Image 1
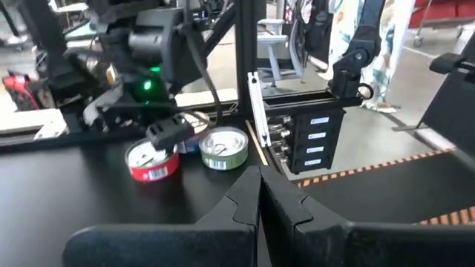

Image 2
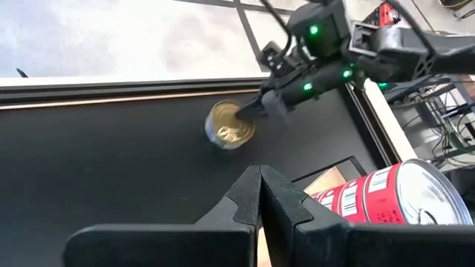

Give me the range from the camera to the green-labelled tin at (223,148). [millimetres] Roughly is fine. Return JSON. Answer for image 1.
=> {"result_mm": 417}
